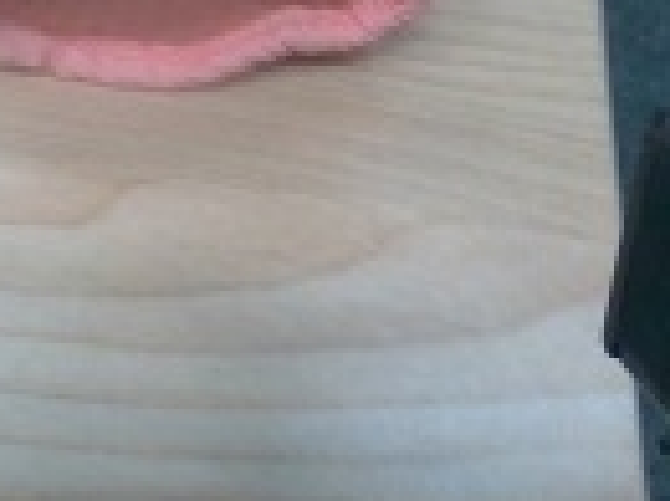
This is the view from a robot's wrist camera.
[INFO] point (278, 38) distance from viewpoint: 22.4 cm
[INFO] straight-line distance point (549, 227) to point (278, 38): 6.3 cm
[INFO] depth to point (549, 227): 22.7 cm
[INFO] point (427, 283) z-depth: 21.6 cm
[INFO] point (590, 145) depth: 23.8 cm
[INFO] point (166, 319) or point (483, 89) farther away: Point (483, 89)
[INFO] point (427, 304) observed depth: 21.4 cm
